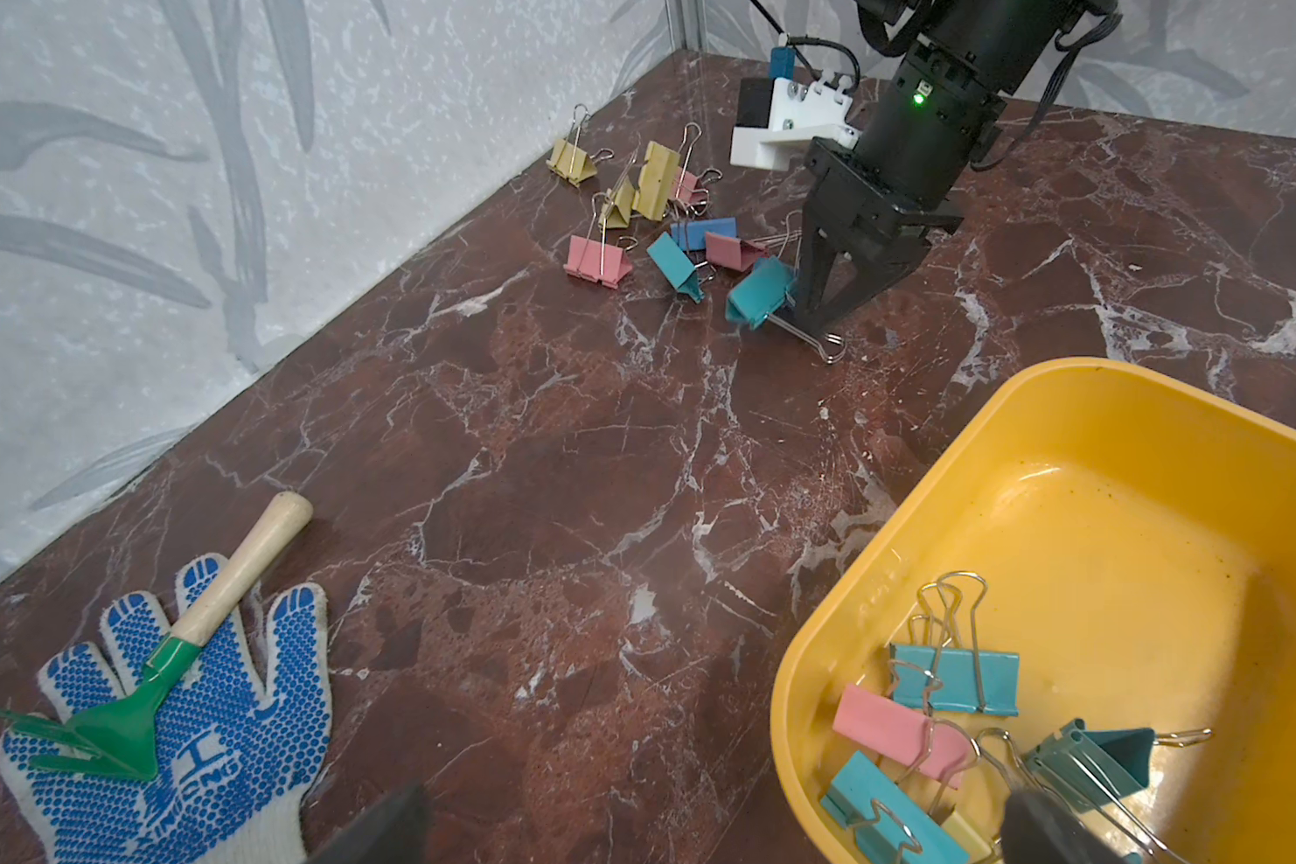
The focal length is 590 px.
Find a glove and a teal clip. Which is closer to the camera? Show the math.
Glove: at (173, 740), depth ≈ 29.2 cm
Teal clip: at (759, 292), depth ≈ 39.5 cm
Comparison: 29.2 < 39.5
Closer: glove
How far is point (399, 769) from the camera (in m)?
0.277
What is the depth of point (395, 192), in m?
0.527
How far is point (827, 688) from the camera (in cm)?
25.7
